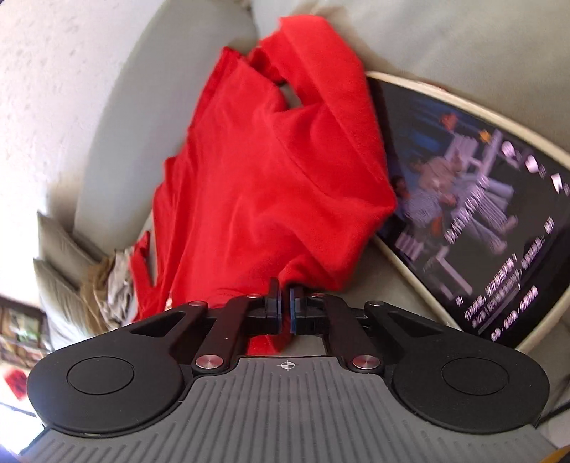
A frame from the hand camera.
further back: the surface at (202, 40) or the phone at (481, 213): the surface at (202, 40)
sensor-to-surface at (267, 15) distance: 32.1 cm
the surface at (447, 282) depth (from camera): 9.4 cm
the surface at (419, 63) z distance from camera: 10.9 cm
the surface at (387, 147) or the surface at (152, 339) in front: the surface at (152, 339)
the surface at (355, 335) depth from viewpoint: 7.0 cm
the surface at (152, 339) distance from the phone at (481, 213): 12.0 cm
